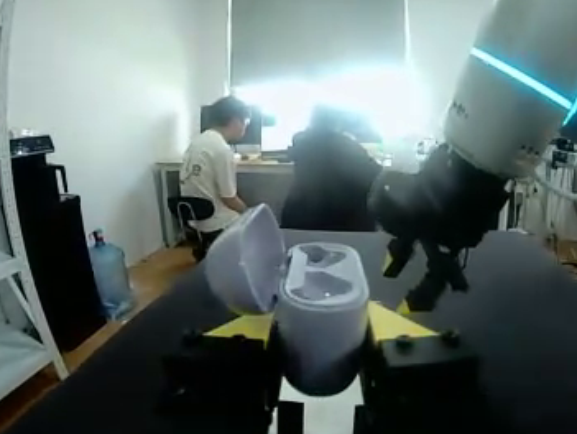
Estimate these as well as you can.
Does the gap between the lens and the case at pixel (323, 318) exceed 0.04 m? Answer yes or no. Yes.
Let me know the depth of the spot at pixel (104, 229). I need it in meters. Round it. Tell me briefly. It's about 2.1 m away.
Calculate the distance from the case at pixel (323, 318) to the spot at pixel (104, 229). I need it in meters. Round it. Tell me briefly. Approximately 2.3 m.
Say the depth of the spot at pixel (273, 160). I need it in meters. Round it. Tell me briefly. Around 2.4 m.
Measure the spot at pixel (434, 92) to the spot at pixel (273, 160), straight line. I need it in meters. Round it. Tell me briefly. Straight line: 1.4 m.
